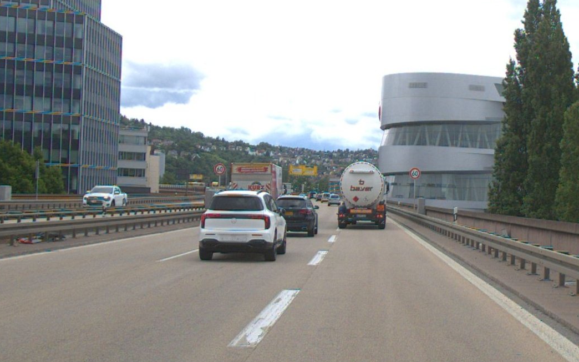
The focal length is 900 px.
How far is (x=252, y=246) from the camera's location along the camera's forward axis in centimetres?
2058

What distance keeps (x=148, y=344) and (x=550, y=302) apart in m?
6.31

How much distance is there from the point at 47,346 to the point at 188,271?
9.44 m

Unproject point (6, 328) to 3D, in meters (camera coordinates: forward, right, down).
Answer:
(10.68, -3.23, 1.62)

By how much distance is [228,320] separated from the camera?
451 inches

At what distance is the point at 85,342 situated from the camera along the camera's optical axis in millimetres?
9709

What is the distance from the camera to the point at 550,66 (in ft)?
231

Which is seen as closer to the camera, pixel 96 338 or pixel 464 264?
pixel 96 338

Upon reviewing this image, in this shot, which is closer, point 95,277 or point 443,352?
point 443,352

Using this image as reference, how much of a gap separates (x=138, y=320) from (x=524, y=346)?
16.0 feet

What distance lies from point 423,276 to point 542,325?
725 cm

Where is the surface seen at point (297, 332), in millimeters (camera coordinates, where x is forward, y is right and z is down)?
(10452, 96, 1679)

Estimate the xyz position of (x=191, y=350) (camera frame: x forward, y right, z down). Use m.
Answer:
(9.18, -0.98, 1.63)

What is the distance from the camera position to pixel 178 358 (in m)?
8.68

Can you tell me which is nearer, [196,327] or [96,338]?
[96,338]

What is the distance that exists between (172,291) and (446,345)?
6475 millimetres

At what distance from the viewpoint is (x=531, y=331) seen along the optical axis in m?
10.5

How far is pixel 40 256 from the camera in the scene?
2410 centimetres

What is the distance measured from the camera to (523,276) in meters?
17.3

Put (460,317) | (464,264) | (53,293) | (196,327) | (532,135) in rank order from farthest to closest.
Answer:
(532,135) → (464,264) → (53,293) → (460,317) → (196,327)

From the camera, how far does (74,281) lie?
16843mm

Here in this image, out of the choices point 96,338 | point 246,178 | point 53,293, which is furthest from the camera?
point 246,178

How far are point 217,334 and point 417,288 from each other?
6.18 metres
